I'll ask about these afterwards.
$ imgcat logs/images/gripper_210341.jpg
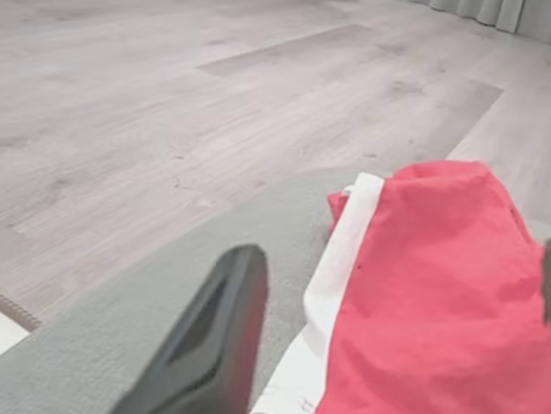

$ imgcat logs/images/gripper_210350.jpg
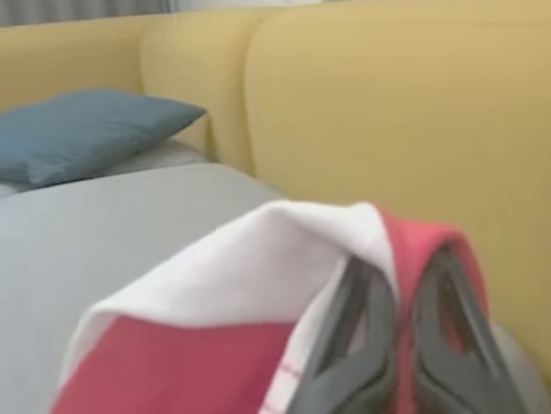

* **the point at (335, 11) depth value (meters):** 1.23
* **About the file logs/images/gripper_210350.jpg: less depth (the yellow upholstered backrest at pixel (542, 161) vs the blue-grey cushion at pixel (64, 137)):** yellow upholstered backrest
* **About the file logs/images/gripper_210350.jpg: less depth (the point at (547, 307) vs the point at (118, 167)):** point at (547, 307)
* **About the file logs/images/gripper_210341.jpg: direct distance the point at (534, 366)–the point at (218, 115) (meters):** 1.41
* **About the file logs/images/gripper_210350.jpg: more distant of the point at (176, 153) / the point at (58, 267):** point at (176, 153)
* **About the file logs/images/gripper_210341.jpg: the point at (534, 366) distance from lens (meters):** 0.29
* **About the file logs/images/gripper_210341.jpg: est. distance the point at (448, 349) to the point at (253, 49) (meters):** 2.00
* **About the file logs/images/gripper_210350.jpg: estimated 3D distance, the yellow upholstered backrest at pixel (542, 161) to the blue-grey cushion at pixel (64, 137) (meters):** 1.22
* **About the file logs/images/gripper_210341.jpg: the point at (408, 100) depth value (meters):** 2.06
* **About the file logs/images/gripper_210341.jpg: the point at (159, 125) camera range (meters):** 1.53
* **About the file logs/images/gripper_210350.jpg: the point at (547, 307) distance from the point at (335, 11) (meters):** 0.72
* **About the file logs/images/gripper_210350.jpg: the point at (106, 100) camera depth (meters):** 1.83
